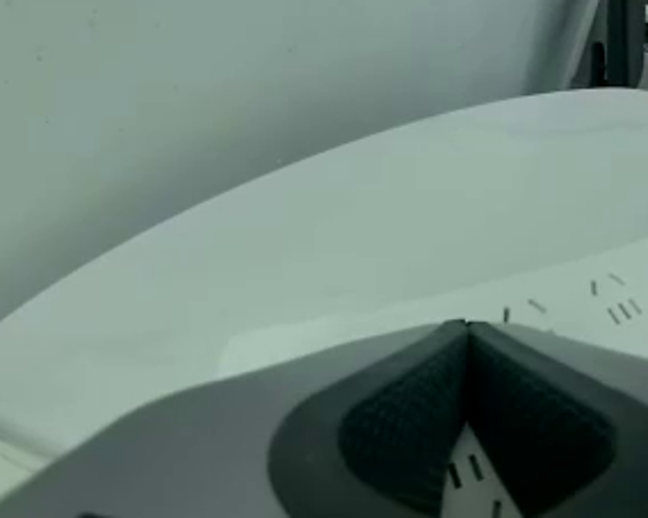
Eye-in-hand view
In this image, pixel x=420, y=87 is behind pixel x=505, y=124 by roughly 3.4 in.
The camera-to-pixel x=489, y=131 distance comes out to 9.9 in.
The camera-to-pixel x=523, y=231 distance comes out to 7.3 in.
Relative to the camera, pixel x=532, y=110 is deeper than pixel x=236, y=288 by 3.0 in.
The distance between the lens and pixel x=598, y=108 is 10.2 in.
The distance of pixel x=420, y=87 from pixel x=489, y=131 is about 5.1 in.
